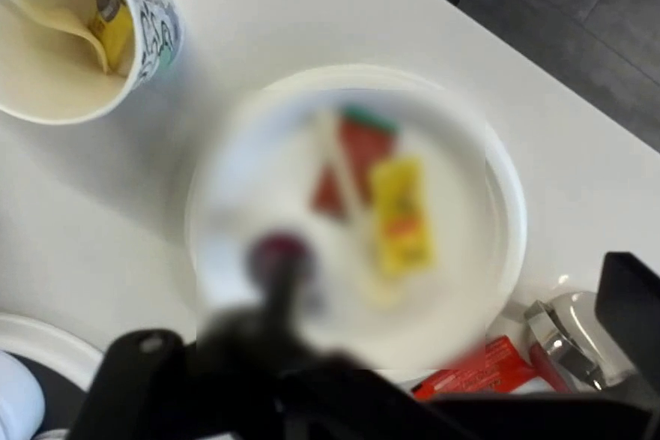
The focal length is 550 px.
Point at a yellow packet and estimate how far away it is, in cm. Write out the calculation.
Position in the image: (403, 232)
Edges: (392, 160), (407, 271)
Apparent size = sqrt((407 - 392)**2 + (271 - 160)**2) = 112 px
True size ~ 8.0 cm
Distance from the camera = focal length * true size / apparent size = 550 * 8.0 / 112 = 39.3 cm
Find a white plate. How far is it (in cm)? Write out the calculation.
Position in the image: (256, 176)
Edges: (202, 163), (521, 266)
Apparent size = sqrt((521 - 202)**2 + (266 - 163)**2) = 335 px
True size ~ 22.5 cm
Distance from the camera = focal length * true size / apparent size = 550 * 22.5 / 335 = 36.9 cm
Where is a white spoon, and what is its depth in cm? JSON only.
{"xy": [57, 19], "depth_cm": 28.5}
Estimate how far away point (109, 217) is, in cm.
38.0
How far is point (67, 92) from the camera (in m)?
0.277
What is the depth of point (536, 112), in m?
0.357
